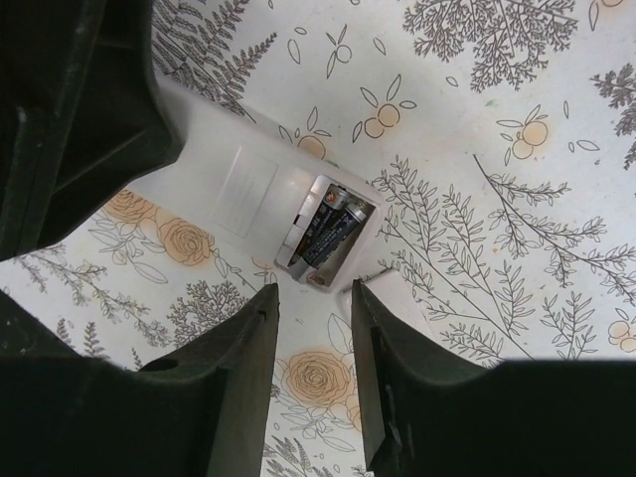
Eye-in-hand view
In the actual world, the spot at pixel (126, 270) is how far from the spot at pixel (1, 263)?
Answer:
Roughly 3.2 inches in a straight line.
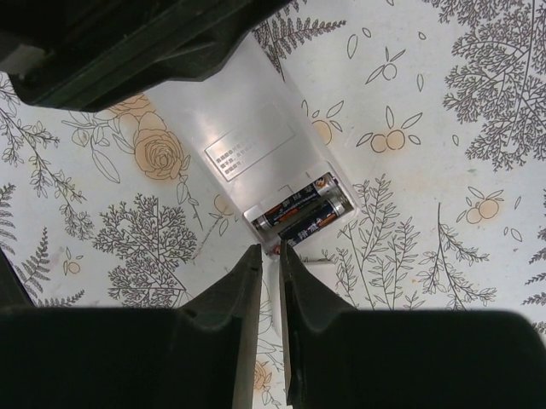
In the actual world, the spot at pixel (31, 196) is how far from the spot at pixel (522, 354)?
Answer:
Roughly 8.7 inches in a straight line.
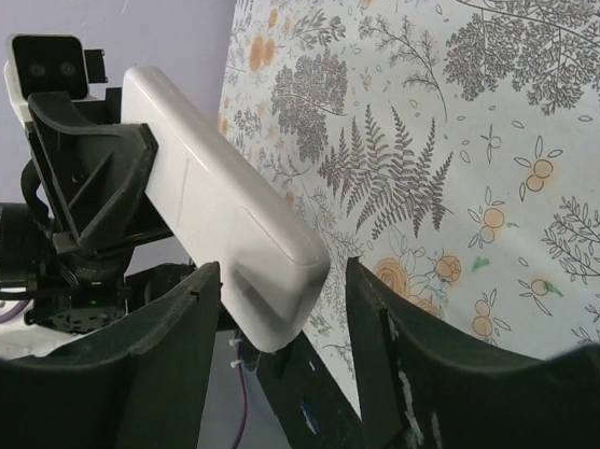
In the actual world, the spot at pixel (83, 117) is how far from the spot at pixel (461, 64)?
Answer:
Roughly 8.7 inches in a straight line.
